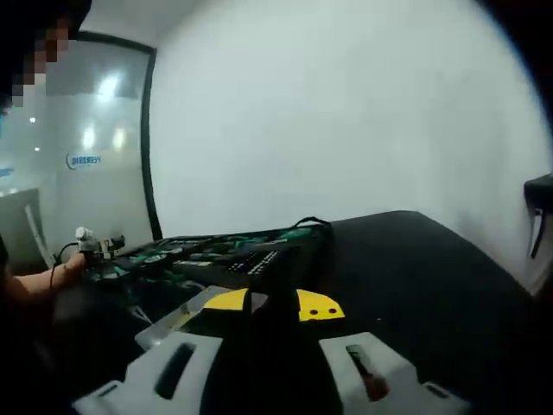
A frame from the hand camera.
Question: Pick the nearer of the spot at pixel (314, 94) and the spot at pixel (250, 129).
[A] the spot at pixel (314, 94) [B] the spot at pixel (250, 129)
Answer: [A] the spot at pixel (314, 94)

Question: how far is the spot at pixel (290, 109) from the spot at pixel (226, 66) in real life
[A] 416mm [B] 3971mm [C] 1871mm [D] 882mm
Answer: [A] 416mm

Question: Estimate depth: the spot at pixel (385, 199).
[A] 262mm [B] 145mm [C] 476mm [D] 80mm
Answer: [C] 476mm

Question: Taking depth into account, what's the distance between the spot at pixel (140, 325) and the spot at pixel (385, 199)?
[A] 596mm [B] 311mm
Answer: [A] 596mm

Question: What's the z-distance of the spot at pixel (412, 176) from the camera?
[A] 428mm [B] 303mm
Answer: [A] 428mm

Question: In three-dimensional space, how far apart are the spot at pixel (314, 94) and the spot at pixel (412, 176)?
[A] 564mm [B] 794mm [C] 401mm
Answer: [C] 401mm

